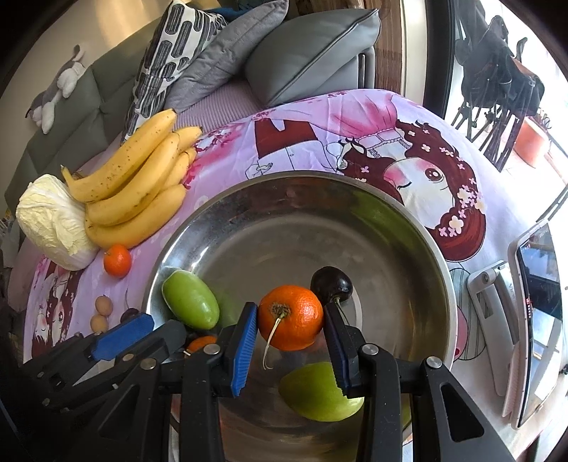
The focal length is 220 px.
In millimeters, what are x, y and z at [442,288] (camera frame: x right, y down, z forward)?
(99, 24, 113)

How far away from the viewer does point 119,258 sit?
20.2 centimetres

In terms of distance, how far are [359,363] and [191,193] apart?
26.3 cm

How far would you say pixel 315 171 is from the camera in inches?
6.88

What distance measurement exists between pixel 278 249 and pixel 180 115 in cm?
46.5

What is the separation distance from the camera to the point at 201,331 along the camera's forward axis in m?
0.161

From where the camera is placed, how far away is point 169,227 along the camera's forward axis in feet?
0.765

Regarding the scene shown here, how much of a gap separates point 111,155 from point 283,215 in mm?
666

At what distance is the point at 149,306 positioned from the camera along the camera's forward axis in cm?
15.3

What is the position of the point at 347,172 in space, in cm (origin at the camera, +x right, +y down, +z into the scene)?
(6.1, -8.1, 21.0)

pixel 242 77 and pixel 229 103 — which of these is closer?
pixel 229 103

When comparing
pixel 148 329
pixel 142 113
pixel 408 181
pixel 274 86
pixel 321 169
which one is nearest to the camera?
pixel 148 329

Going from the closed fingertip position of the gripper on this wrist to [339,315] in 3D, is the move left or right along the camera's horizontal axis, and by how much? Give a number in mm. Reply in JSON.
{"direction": "right", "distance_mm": 24}

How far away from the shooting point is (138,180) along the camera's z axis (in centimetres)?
20.4

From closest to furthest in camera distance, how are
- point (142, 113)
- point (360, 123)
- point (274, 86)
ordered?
point (360, 123) → point (274, 86) → point (142, 113)

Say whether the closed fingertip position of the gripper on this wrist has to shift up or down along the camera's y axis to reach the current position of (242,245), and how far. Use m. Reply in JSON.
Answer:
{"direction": "up", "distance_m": 0.042}

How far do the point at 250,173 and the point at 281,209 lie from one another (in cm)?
8.3

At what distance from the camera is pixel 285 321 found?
0.104m

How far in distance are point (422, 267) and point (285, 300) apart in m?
0.098

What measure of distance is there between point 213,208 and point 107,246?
0.607 ft

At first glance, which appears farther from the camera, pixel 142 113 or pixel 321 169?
pixel 142 113

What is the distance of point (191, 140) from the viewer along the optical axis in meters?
0.253

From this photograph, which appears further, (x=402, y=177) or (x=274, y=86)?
(x=274, y=86)

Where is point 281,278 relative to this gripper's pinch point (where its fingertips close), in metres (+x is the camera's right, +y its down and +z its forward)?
(-0.006, -0.014, 0.046)

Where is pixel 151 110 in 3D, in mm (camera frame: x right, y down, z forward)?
(-348, -356, 388)

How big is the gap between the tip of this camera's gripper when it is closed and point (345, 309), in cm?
4.7

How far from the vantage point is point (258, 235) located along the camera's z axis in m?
0.197
